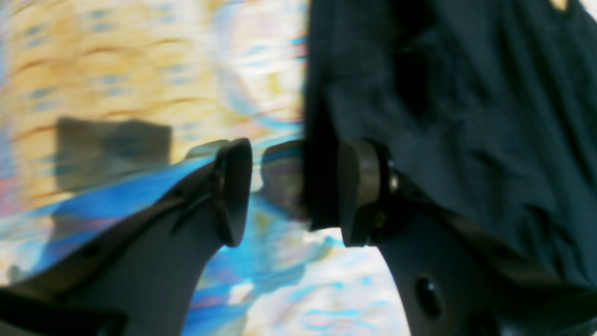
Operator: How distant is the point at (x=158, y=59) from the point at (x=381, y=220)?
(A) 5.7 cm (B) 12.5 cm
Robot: (B)
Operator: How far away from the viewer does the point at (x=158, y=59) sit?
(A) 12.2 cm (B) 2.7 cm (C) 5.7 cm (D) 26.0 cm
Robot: (A)
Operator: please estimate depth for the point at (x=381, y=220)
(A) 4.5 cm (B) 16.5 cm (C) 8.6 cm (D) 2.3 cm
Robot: (C)
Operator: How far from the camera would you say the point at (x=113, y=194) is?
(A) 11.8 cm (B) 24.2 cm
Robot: (A)
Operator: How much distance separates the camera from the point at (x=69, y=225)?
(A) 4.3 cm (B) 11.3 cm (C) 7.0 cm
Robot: (B)
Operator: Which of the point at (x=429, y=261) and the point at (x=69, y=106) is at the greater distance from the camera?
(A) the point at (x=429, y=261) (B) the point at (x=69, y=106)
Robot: (B)
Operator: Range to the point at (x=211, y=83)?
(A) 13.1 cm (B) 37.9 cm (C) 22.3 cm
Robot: (A)
